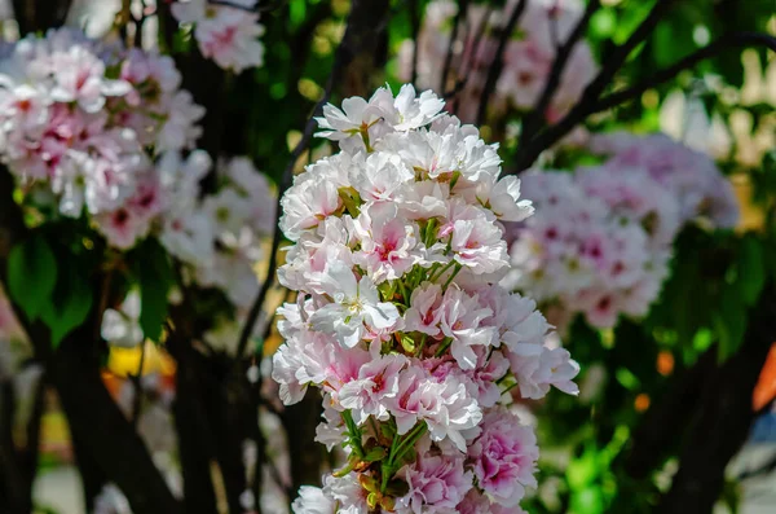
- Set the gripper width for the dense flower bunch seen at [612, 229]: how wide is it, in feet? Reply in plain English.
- For the dense flower bunch seen at [612, 229], the width is 0.4 feet.
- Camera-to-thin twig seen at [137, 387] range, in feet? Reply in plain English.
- In this image, the depth of the thin twig seen at [137, 387] is roughly 4.1 feet.
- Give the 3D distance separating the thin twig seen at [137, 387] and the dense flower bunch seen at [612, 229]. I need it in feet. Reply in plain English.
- The thin twig seen at [137, 387] and the dense flower bunch seen at [612, 229] sit about 1.3 feet from each other.
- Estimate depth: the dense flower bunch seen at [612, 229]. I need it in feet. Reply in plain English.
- The distance between the camera and the dense flower bunch seen at [612, 229] comes out to 4.3 feet.
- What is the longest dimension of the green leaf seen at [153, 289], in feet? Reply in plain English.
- Along its longest axis, the green leaf seen at [153, 289] measures 0.2 feet.
